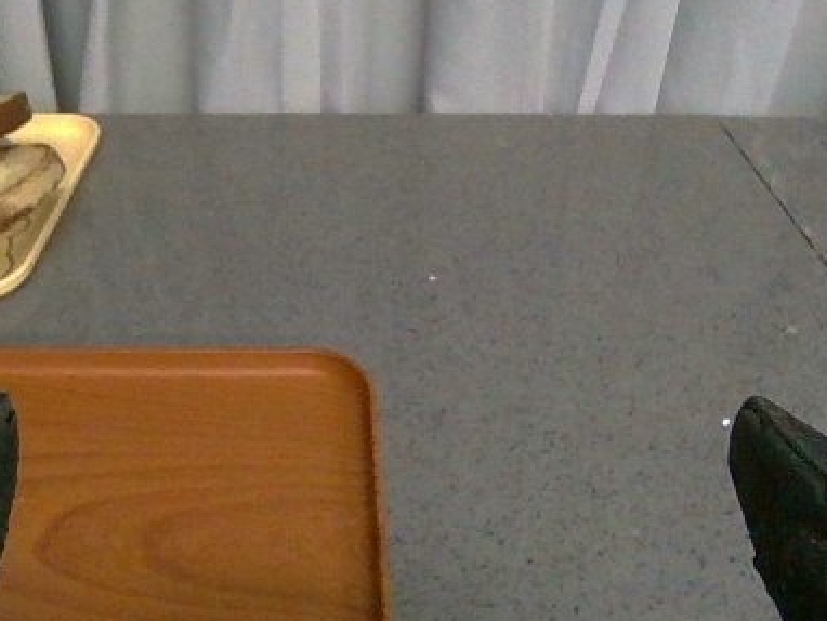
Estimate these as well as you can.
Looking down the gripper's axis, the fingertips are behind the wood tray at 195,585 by 152mm.
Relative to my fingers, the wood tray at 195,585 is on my left.
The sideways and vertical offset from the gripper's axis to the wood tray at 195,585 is 52mm left and 230mm down.
